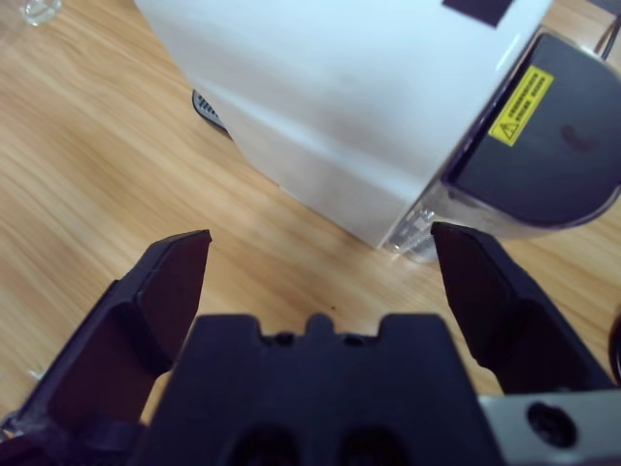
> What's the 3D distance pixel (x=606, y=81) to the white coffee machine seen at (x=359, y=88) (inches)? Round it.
5
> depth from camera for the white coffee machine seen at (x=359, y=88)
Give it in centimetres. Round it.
12
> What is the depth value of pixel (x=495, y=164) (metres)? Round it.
0.13
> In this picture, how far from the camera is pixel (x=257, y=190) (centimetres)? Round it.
31
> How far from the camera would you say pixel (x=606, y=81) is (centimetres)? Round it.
13
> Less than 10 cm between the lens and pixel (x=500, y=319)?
Yep.
